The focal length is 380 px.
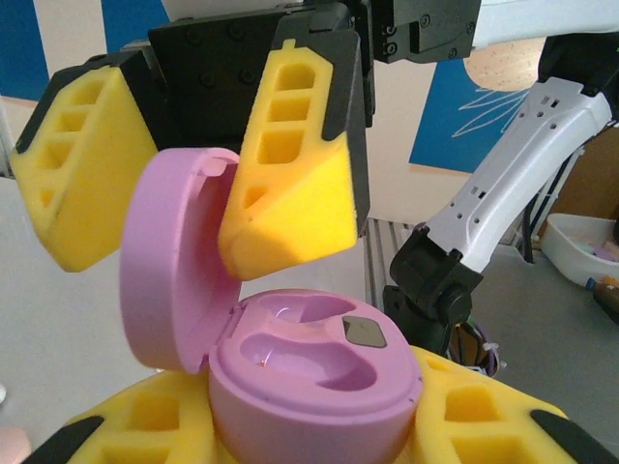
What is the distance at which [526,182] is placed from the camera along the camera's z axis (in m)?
0.364

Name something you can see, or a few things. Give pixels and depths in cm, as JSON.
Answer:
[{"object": "lid", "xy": [174, 280], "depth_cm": 5.6}, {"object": "pink charging case", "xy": [314, 387], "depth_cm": 5.7}]

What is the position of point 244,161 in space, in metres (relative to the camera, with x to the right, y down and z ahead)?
(-0.015, -0.016, 0.088)

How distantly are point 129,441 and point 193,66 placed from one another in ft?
0.395

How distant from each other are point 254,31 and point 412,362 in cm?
11.1

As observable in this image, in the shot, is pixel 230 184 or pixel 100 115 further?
pixel 100 115

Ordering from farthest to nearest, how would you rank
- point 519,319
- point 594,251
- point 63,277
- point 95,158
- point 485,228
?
point 594,251 → point 519,319 → point 63,277 → point 485,228 → point 95,158

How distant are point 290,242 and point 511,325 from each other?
0.561 metres

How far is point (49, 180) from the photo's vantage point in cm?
9.9

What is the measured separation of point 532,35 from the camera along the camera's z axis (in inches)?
10.73

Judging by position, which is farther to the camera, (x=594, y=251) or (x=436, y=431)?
(x=594, y=251)

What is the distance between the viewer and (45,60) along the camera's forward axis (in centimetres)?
65.1

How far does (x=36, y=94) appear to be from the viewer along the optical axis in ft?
2.239

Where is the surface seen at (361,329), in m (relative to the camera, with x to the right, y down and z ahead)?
(0.010, 0.020, 0.077)

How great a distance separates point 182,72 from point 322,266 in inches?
18.88

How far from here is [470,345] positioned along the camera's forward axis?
492 millimetres

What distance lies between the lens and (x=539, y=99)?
363 millimetres

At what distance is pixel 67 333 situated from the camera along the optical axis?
42.3 cm
